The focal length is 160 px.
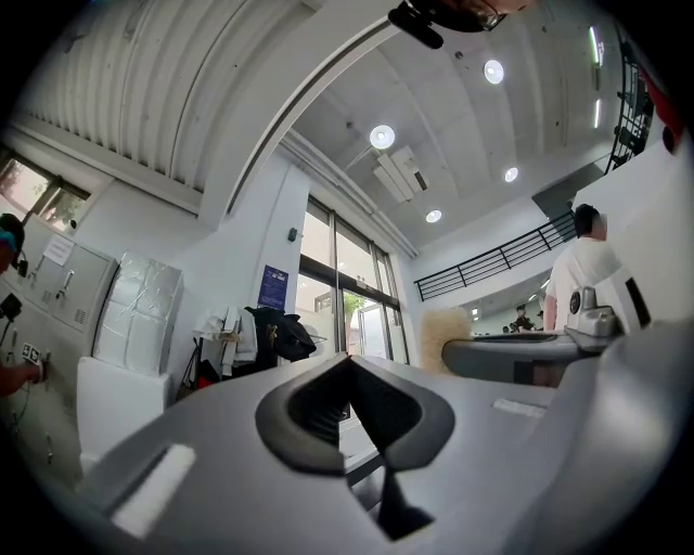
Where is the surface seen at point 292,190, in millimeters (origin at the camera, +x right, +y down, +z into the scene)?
(-950, -1499, 2681)

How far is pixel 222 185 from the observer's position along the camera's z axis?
3.466 feet

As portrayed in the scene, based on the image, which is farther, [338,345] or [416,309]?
[416,309]

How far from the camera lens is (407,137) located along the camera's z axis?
3623 mm

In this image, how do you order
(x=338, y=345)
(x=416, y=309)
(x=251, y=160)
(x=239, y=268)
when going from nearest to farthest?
(x=251, y=160), (x=239, y=268), (x=338, y=345), (x=416, y=309)

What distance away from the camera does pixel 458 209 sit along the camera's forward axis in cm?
533.8

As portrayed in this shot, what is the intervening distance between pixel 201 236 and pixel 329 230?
2889 mm

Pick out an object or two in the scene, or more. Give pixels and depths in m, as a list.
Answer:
- fuzzy scrubber (441, 325): 0.126 m

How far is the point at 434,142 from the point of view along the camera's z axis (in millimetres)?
3623

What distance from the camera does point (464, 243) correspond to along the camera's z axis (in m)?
5.31

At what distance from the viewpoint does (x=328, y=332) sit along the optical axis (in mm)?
2533

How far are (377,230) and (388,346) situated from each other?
356.2cm

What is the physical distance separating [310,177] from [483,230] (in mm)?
6184

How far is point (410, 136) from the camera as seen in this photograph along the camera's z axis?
359.2cm

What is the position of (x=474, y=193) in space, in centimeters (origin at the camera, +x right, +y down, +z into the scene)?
(492.7, -305.3, 490.1)

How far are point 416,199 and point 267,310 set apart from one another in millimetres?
5652

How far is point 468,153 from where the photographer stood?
3778 mm
